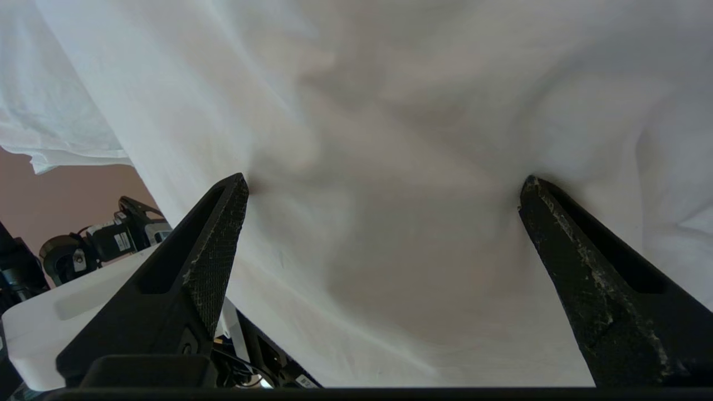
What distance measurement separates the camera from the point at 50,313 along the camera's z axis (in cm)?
47.3

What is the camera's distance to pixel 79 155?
0.475 meters

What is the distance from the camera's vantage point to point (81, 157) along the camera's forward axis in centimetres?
47.8

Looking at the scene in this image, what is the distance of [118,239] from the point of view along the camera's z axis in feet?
2.468

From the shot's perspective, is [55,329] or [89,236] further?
[89,236]

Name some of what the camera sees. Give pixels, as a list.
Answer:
- duvet cloth (390,111)

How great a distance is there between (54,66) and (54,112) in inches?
2.43

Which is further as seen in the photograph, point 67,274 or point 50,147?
point 67,274

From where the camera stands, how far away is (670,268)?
0.459 ft

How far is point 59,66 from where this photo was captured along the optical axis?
350 millimetres

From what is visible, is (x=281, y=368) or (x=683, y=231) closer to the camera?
(x=683, y=231)

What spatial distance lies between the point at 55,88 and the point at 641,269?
0.488 metres

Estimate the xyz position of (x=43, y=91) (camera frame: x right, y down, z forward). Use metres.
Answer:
(-0.324, -0.110, 0.367)

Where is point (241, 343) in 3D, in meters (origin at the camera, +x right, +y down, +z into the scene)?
(-0.169, 0.207, 0.512)

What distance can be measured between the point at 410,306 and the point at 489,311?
30mm

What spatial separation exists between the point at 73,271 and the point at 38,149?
35.8 centimetres

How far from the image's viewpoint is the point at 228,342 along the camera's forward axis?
0.580 m

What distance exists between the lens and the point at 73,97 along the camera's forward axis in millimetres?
375
